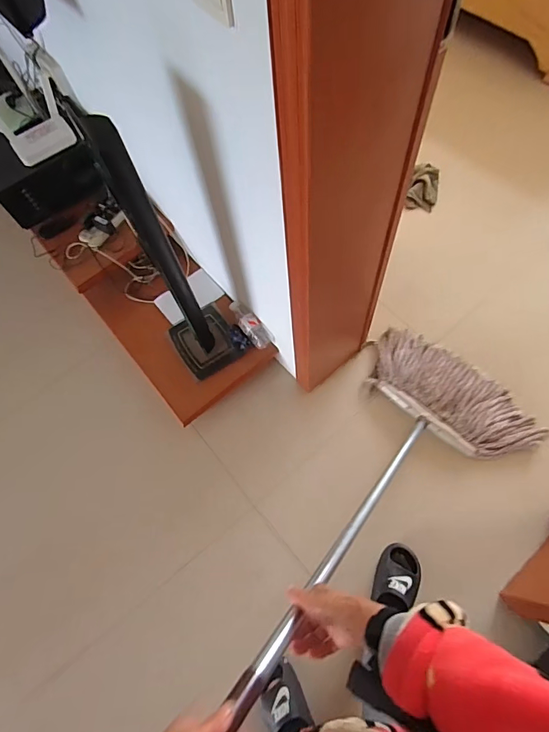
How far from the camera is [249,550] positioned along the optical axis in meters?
1.41

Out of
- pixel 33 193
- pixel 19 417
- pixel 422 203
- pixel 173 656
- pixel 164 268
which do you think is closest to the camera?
pixel 164 268

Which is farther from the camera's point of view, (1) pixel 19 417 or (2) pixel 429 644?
(1) pixel 19 417

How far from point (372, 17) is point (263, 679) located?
2.509ft

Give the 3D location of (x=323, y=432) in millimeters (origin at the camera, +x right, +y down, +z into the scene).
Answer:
(178, 241, 1533)

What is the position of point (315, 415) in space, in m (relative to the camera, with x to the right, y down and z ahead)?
(0.152, 0.183, 1.575)

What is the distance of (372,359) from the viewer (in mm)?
1576

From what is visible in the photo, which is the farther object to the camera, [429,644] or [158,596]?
[158,596]

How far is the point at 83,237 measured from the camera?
1532 millimetres

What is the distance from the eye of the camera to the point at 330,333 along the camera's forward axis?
1.25 metres

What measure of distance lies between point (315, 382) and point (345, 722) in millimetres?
999

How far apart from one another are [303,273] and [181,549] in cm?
111.2

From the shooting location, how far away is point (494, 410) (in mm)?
1444

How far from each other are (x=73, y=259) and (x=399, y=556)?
149.7cm

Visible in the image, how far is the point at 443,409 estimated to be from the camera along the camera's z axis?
1439mm

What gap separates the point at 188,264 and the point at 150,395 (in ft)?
1.74

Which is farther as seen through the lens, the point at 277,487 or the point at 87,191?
the point at 87,191

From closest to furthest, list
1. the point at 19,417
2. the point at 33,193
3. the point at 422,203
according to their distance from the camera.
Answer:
the point at 33,193, the point at 19,417, the point at 422,203

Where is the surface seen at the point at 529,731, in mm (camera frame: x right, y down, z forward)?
(166, 239, 275)

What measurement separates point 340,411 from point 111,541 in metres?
0.94

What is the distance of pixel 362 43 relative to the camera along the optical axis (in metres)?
0.50

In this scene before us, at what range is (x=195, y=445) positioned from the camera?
60.08 inches

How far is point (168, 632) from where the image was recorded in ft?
4.65
